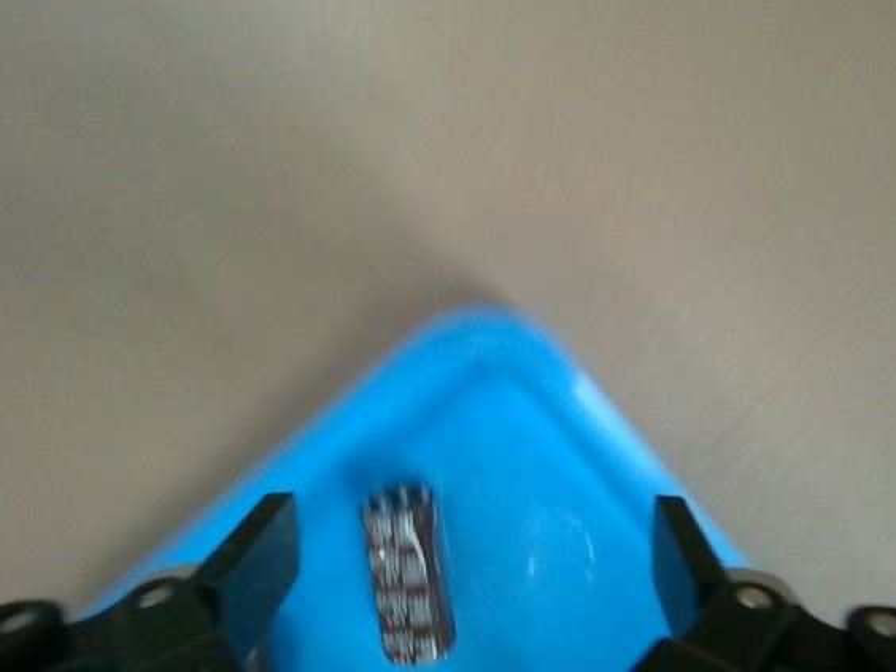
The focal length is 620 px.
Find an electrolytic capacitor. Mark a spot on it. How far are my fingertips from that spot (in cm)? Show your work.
Where the fingertips would meet: at (474, 530), depth ≈ 16.4 cm
Electrolytic capacitor: at (407, 579), depth ≈ 22.8 cm
Ahead = object depth - fingertip depth = 22.8 - 16.4 = 6.4 cm
Right of the fingertips ≈ -2.9 cm
Down from the fingertips ≈ 4.2 cm
Straight-line distance = √(ahead² + right² + down²) = √(6.4² + (-2.9)² + 4.2²) = 8.2 cm
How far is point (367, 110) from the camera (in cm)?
24.1
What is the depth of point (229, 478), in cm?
25.0
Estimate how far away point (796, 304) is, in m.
0.256
